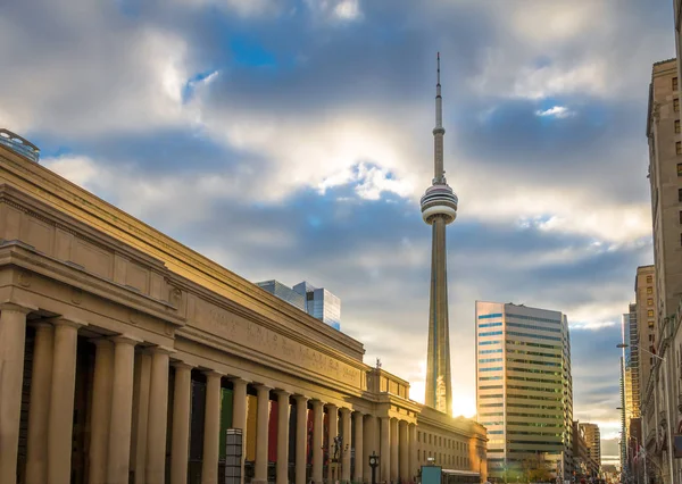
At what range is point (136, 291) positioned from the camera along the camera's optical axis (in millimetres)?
51688

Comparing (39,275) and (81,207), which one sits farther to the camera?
(81,207)

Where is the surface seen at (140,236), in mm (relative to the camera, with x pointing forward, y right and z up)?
(70625, -17411, 444)

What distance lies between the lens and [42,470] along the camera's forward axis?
43.7m

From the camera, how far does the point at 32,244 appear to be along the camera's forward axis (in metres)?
45.8

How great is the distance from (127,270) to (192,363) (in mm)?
12201

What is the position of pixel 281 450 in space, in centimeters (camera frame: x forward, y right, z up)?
(7925, -581, -2031)

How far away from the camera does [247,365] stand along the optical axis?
72125 millimetres

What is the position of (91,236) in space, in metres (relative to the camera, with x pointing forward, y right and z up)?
(50.00, -15.33, 0.31)

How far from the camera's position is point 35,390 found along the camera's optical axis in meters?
44.5

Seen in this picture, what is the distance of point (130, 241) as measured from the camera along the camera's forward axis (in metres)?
68.6

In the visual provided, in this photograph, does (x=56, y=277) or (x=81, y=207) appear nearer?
(x=56, y=277)

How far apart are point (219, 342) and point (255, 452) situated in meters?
15.6

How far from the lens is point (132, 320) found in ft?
169

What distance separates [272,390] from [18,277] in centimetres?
3994

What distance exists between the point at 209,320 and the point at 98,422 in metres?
17.1

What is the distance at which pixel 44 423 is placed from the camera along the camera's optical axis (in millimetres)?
44656

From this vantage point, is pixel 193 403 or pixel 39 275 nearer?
pixel 39 275

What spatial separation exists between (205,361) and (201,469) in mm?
9515

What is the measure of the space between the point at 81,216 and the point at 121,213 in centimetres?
571

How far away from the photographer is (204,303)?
65.4 metres
